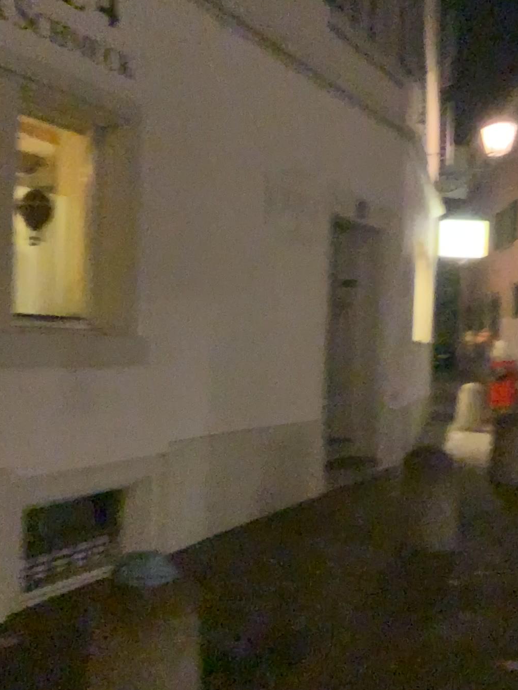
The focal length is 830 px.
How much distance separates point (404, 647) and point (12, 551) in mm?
1929

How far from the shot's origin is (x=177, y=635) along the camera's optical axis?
2.68 meters

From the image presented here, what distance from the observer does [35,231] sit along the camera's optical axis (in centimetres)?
459

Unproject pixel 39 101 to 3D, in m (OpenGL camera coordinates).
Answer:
(-1.12, 1.24, -4.20)

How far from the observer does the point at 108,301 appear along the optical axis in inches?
188

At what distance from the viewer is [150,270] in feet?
16.1

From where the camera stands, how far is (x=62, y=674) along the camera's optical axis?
11.3ft

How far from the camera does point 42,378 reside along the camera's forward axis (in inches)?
166

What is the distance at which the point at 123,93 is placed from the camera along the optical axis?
462 cm

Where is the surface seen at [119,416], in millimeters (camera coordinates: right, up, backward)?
(-794, -410, -4782)

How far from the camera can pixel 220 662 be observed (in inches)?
144

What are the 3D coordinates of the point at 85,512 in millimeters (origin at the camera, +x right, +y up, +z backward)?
(-967, -936, -4685)

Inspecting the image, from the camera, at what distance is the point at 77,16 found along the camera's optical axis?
4306 mm

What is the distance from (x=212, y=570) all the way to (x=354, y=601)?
91 cm
